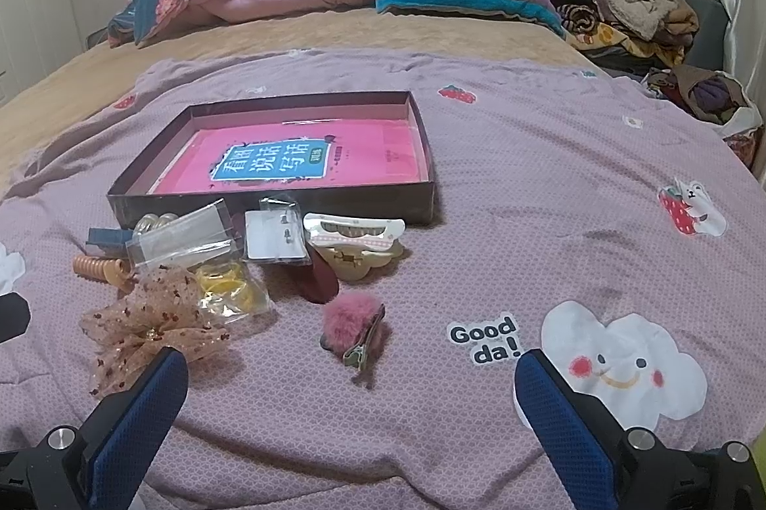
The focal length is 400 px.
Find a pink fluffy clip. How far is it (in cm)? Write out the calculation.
Location: (353, 318)
Opposite edges: (349, 366), (356, 291)
Apparent size = √((356 − 349)² + (366 − 291)²) = 75 px
Actual size ≈ 4.6 cm
Depth = focal length × actual size / apparent size = 400 × 4.6 / 75 = 24.5 cm
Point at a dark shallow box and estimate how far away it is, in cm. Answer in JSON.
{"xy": [178, 172], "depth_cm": 43.4}
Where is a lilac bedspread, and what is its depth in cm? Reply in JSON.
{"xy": [602, 232], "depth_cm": 30.1}
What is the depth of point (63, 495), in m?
0.047
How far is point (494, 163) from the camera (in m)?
0.402
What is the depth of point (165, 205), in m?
0.332
